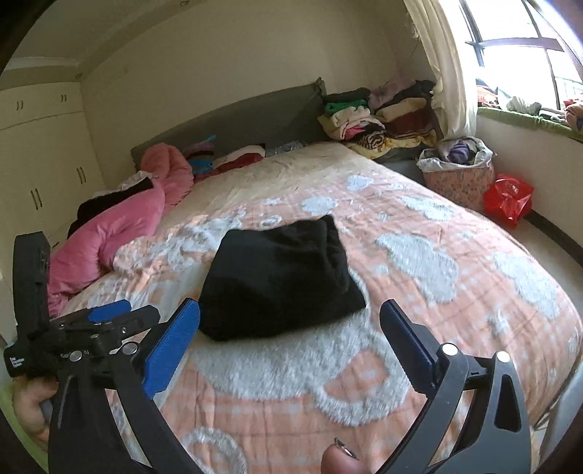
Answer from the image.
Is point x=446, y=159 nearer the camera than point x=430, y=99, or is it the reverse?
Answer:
point x=446, y=159
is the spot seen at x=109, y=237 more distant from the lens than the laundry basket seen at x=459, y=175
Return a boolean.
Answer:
False
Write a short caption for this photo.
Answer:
A black garment lies on a bed with a floral cover, with piles of clothes in the background.
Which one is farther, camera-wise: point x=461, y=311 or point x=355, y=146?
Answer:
point x=355, y=146
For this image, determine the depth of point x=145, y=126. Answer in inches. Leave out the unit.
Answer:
72.9
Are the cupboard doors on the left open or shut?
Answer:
Shut
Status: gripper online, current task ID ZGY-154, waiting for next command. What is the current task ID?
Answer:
The current task ID is ZGY-154.
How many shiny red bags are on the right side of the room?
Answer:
One
